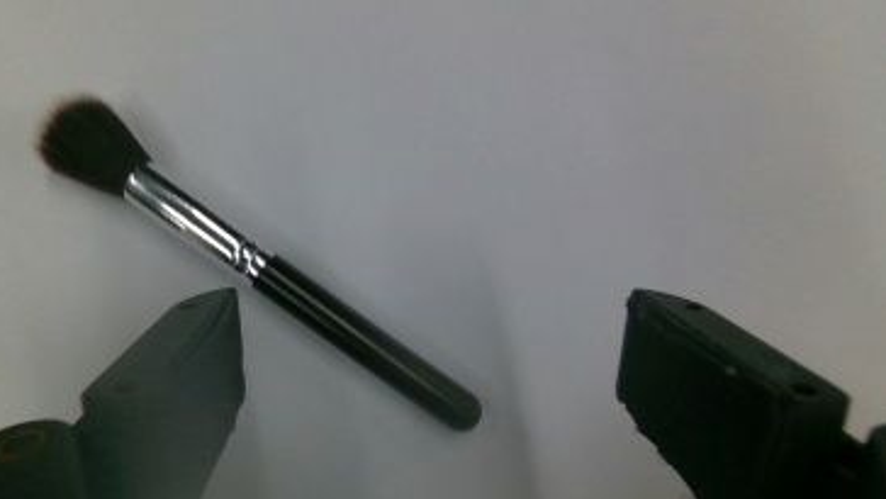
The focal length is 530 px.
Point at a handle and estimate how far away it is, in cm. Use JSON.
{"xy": [283, 283], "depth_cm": 14.9}
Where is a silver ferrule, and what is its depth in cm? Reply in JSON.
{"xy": [154, 195], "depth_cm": 15.1}
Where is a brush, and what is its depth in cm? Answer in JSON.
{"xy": [88, 147], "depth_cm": 14.7}
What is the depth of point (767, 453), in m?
0.066
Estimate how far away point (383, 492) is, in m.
0.154
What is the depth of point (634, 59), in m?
0.167
